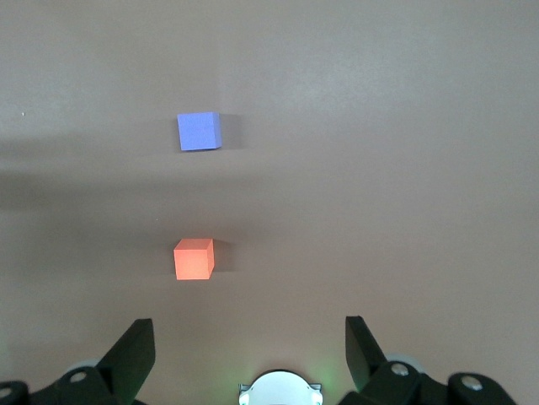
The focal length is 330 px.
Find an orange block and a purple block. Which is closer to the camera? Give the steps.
Orange block: at (192, 258), depth ≈ 60.2 cm
Purple block: at (199, 131), depth ≈ 54.4 cm
Comparison: 54.4 < 60.2
Answer: purple block
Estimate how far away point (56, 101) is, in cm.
59.5
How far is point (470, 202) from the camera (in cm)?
62.1
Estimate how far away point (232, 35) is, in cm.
56.1
